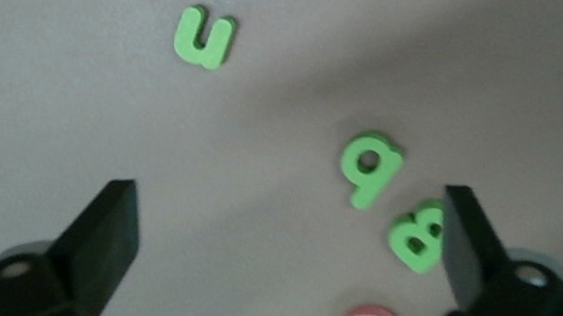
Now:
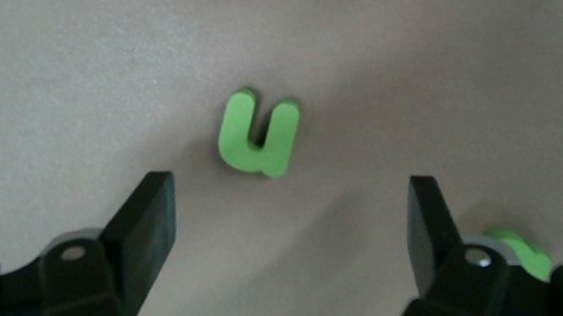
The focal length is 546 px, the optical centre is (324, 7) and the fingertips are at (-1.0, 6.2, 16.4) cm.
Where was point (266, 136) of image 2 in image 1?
[208, 41]
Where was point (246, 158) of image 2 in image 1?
[192, 53]
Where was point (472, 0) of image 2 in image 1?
out of view
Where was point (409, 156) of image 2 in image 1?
[309, 71]
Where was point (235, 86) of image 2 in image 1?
[191, 2]
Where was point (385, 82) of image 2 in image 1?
[299, 14]
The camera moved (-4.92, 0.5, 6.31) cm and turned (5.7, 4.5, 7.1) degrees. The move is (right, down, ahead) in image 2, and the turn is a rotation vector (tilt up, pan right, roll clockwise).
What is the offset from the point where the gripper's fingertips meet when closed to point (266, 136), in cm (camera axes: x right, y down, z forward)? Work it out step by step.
In image 1: (208, 41)
Lens distortion: small
Corrected for the turn = (208, 41) rotated by (-5.7, -4.5, -7.1) degrees = (169, 115)
Disparity in x = 169 - 266 = -97 px
Pixels from centre = 169 - 324 = -155 px
Depth = (focal length * move right - pixels from centre * move ahead) / disparity = (546 * (-4.92) - (-155) * 6.31) / (-97) = (-2686.32 - (-978.05)) / (-97) = -1708.27 / (-97) = 17.6 cm
Right of the camera = (x - centre x) * depth / focal length = (266 - 324) * 17.6 / 546 = -1.9 cm
Down from the camera = (y - centre y) * depth / focal length = (136 - 7) * 17.6 / 546 = 4.2 cm
From the fingertips = (right, down, depth) - fingertips = (-1.9, 4.2, 17.6) - (-1.0, 6.2, 16.4) = (-0.9, -2.0, 1.2) cm
Between the fingers? no
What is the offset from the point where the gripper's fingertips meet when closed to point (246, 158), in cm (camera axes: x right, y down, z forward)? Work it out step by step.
In image 1: (192, 53)
Lens distortion: small
Corrected for the turn = (192, 53) rotated by (-5.7, -4.5, -7.1) degrees = (154, 129)
Disparity in x = 154 - 246 = -92 px
Pixels from centre = 154 - 324 = -170 px
Depth = (focal length * move right - pixels from centre * move ahead) / disparity = (546 * (-4.92) - (-170) * 6.31) / (-92) = (-2686.32 - (-1072.7)) / (-92) = -1613.62 / (-92) = 17.5 cm
Right of the camera = (x - centre x) * depth / focal length = (246 - 324) * 17.5 / 546 = -2.5 cm
Down from the camera = (y - centre y) * depth / focal length = (158 - 7) * 17.5 / 546 = 4.8 cm
From the fingertips = (right, down, depth) - fingertips = (-2.5, 4.8, 17.5) - (-1.0, 6.2, 16.4) = (-1.5, -1.4, 1.1) cm
Between the fingers? maybe
